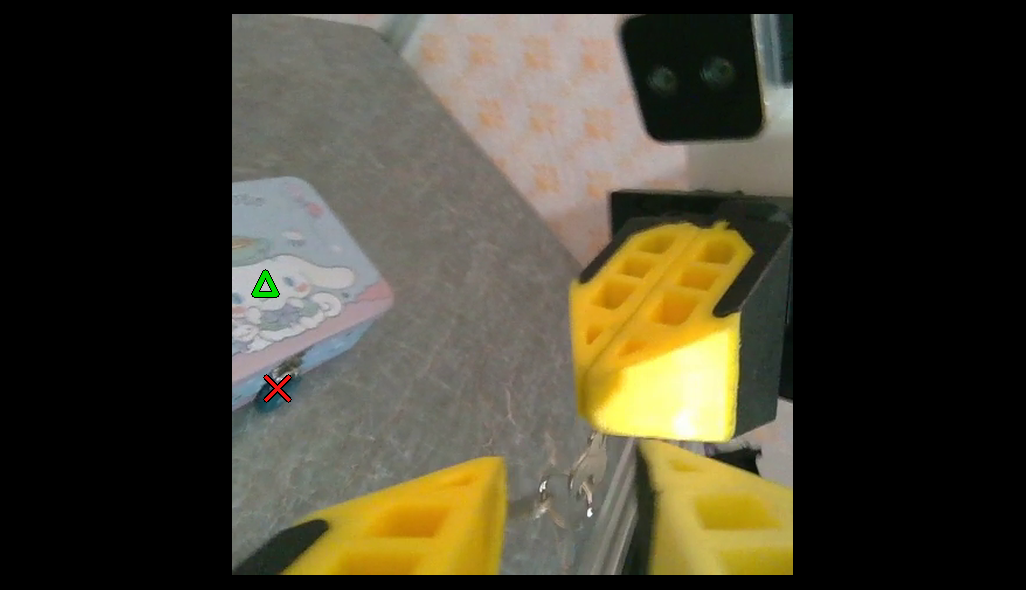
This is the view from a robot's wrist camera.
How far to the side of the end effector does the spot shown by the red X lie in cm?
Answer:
19.6 left
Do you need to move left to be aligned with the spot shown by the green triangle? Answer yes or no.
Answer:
yes
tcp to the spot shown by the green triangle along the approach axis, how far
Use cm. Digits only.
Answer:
19.6
